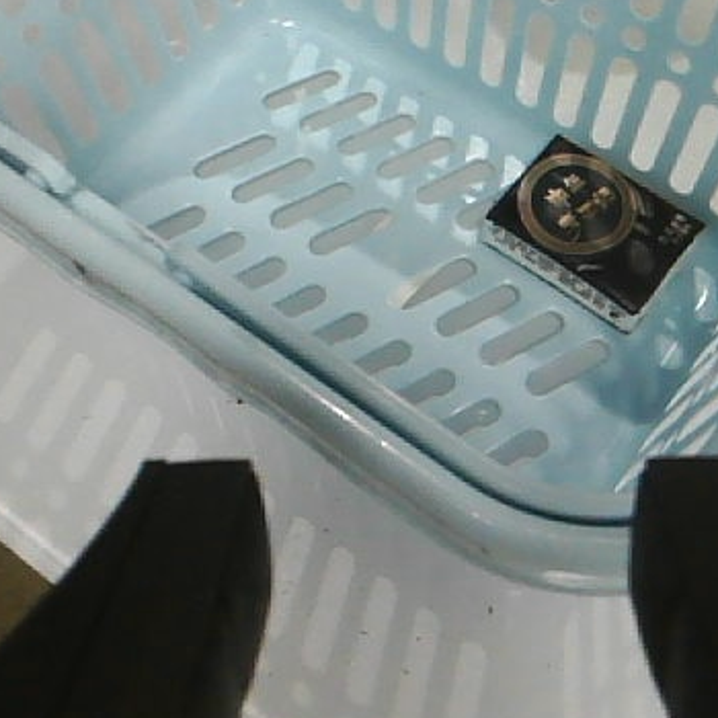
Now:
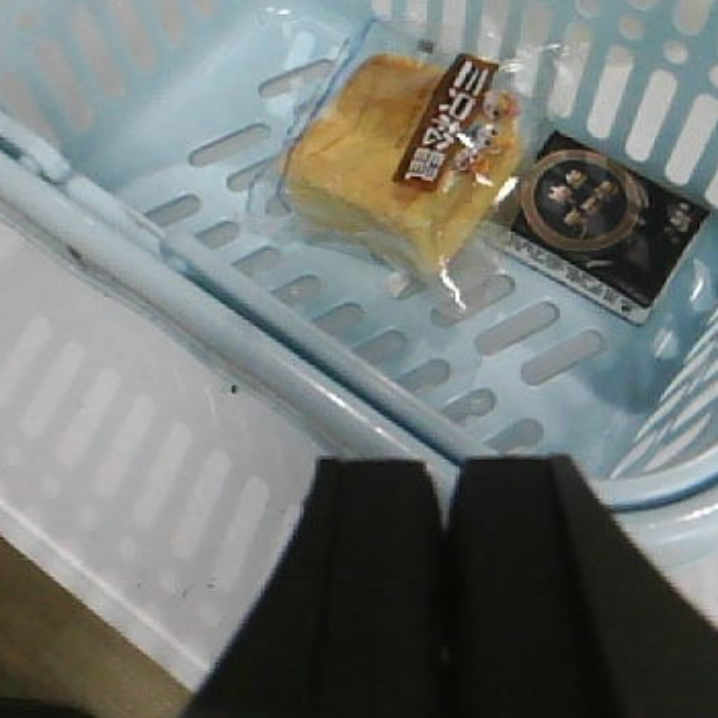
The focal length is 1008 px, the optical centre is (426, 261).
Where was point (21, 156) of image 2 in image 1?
[27, 171]
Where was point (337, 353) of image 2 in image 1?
[341, 366]
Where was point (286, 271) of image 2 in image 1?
[290, 282]
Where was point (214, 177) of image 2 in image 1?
[219, 188]
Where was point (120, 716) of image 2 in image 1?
out of view
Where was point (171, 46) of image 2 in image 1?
[176, 58]
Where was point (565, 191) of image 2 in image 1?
[562, 194]
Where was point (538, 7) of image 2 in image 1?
[541, 17]
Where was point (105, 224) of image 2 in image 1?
[110, 238]
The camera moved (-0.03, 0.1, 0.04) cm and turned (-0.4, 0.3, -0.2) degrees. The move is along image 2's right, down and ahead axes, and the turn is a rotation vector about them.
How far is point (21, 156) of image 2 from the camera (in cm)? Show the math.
In image 1: (27, 171)
Lens distortion: small
With the camera's turn undone = (27, 171) rotated by (0.4, -0.3, 0.2) degrees = (21, 162)
Shift in y = 162 - 156 = 6 px, too small to triangulate
Depth: about 23.7 cm
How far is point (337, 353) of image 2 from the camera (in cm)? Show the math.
In image 1: (341, 366)
Lens distortion: small
With the camera's turn undone = (341, 366) rotated by (0.4, -0.3, 0.2) degrees = (335, 359)
Shift in y = 359 - 353 = 6 px, too small to triangulate
Depth: about 21.5 cm
